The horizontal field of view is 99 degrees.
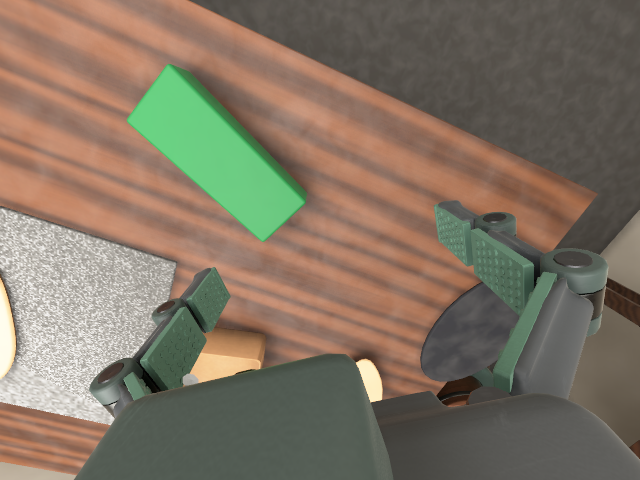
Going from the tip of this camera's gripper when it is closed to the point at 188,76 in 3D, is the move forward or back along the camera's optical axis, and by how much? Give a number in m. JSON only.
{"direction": "forward", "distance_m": 0.125}

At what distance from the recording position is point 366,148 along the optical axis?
1.171ft

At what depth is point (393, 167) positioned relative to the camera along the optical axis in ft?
1.205

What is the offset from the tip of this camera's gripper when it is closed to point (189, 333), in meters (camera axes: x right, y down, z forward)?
(-0.068, 0.038, -0.036)

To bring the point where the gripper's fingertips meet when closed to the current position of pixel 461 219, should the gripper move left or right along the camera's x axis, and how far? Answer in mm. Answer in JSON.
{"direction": "right", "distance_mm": 66}

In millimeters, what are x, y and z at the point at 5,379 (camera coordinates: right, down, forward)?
(-572, 254, 498)

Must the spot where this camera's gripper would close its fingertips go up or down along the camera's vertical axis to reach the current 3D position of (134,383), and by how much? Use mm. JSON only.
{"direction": "down", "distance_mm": 43}

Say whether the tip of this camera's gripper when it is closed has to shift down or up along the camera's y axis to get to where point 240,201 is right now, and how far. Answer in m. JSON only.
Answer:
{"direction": "up", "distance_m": 0.055}

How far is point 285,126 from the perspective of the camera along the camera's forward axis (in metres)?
0.345

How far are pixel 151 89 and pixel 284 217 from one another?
19.1 centimetres

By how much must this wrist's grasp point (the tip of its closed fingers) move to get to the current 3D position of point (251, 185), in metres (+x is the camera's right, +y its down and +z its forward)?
(-0.084, -0.073, 0.151)

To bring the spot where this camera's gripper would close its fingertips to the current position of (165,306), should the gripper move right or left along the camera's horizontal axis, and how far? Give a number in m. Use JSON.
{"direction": "left", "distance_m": 0.083}

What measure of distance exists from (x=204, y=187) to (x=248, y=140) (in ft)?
0.249

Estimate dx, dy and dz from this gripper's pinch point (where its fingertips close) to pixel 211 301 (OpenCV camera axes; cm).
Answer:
(-6.6, 2.7, -1.2)

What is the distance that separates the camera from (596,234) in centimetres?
125.0

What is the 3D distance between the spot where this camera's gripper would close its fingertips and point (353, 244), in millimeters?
244

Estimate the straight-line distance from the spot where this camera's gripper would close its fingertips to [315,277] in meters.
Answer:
0.266

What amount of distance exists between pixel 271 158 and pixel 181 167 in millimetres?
104

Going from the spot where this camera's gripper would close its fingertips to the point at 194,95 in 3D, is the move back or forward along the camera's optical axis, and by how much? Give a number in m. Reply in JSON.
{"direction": "forward", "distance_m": 0.113}

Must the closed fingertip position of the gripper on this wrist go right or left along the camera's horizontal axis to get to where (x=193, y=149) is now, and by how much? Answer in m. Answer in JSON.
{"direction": "left", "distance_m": 0.144}
